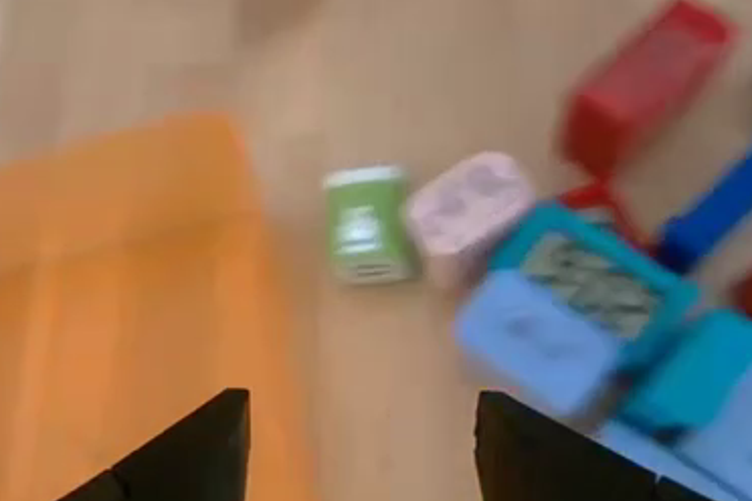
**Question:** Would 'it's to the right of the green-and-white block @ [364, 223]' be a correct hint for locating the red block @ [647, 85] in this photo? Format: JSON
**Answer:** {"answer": "yes"}

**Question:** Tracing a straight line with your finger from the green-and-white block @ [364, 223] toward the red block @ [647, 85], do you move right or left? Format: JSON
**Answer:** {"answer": "right"}

